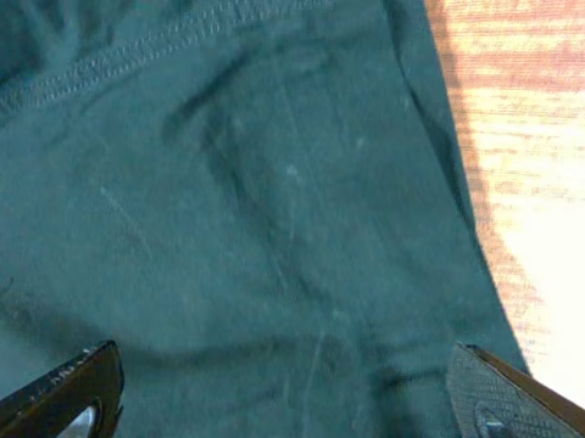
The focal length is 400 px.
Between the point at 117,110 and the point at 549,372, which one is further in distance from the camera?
the point at 117,110

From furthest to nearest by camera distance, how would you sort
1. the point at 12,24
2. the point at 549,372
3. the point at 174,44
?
the point at 12,24
the point at 174,44
the point at 549,372

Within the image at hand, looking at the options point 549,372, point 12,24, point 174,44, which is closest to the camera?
point 549,372

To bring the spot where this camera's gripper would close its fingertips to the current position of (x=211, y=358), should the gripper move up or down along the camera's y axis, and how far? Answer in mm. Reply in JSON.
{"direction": "down", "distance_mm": 31}

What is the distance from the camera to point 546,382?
0.145 meters

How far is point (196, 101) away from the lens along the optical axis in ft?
0.608

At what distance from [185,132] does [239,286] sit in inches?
3.04

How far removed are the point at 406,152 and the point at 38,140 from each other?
19.4 centimetres

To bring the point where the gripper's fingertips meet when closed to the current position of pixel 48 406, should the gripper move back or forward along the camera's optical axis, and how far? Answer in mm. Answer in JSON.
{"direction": "back", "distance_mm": 30}

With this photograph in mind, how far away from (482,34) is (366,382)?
14.5 cm

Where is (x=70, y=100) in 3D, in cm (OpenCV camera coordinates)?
(-11.8, -6.3, 20.8)

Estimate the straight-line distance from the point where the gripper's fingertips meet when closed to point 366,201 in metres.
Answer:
0.086

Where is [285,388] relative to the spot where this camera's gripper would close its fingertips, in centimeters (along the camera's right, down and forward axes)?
(-0.3, 4.1, 8.1)

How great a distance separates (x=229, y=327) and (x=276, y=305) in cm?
2.6

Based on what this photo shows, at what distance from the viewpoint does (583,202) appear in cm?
14.0

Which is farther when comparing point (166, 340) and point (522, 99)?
point (166, 340)

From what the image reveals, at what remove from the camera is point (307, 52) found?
169mm

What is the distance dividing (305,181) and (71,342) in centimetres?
15.5

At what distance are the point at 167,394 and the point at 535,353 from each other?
16.4 centimetres

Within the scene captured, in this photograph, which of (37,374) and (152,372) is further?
(37,374)

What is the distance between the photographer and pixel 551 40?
0.465 feet

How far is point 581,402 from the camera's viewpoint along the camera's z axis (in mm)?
142

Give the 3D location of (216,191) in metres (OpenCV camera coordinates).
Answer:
(-0.035, -0.013, 0.184)

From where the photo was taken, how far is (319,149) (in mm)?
168

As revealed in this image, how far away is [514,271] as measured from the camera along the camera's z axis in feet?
0.483

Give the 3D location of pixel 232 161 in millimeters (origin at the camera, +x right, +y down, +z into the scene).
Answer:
(-28, -26, 181)

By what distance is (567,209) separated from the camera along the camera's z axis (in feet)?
0.465
